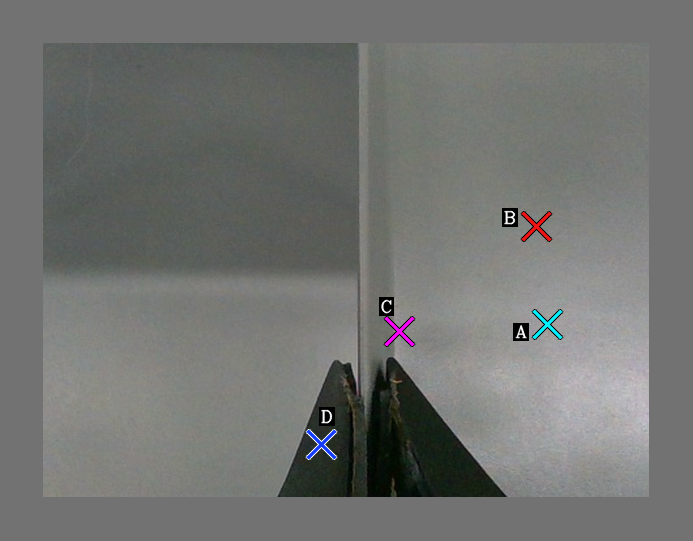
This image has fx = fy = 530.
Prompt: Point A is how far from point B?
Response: 2.3 cm

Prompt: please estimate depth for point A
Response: 11.6 cm

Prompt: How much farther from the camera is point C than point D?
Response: 3.7 cm

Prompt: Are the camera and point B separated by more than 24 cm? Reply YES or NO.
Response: NO

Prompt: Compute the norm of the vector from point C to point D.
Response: 4.1 cm

